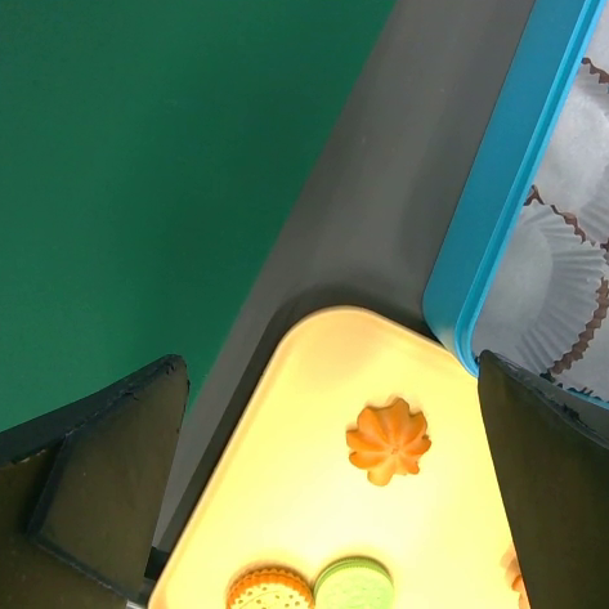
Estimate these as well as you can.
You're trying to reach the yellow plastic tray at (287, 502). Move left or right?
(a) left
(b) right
a
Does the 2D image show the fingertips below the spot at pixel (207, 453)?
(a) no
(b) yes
a
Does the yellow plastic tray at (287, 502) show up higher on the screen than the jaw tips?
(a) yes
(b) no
b
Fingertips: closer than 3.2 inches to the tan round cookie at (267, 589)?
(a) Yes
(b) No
b
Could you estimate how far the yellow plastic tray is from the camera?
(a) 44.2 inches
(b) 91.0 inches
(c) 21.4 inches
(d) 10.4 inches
d
